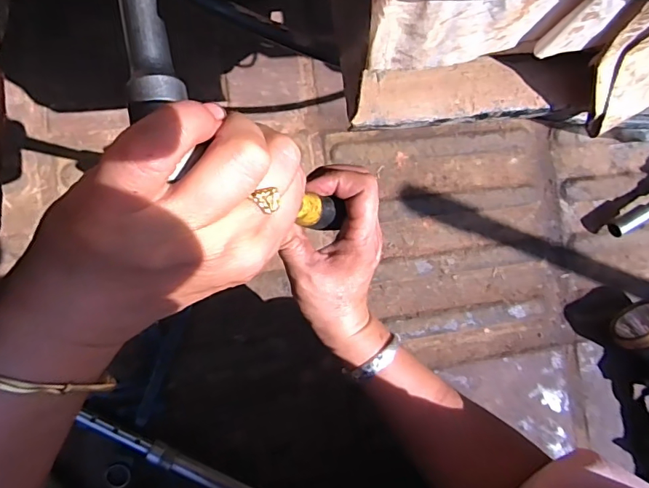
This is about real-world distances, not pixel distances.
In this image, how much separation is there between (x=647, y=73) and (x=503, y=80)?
65 mm

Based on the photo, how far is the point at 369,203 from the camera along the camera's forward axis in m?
0.310

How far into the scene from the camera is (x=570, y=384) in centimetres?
62.7

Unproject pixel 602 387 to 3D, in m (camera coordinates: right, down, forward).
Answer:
(0.381, 0.195, 0.634)

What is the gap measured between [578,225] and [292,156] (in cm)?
57.5

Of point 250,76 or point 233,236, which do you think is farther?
point 250,76

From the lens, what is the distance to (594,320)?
2.038 ft

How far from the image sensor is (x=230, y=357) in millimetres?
569

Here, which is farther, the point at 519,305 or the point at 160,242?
the point at 519,305

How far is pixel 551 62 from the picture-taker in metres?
0.232

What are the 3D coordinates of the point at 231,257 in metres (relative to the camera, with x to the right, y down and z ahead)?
(-0.034, 0.005, 0.176)

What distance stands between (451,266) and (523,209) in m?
0.129

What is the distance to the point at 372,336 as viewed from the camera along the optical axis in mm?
357

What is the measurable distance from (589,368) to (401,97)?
573mm

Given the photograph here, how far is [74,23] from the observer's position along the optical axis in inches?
20.77

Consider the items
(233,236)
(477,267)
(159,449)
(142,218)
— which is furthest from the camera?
(477,267)

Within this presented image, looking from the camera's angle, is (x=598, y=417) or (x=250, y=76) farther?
(x=598, y=417)

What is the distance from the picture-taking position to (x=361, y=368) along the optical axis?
35.3 centimetres

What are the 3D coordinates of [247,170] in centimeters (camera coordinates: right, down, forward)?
(-2.6, -2.5, 15.8)

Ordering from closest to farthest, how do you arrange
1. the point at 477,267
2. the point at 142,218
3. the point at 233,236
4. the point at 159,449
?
the point at 142,218 → the point at 233,236 → the point at 159,449 → the point at 477,267

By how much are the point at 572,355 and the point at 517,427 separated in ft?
0.403

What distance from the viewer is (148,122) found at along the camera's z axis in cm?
14.1

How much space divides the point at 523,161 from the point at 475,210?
0.100 m
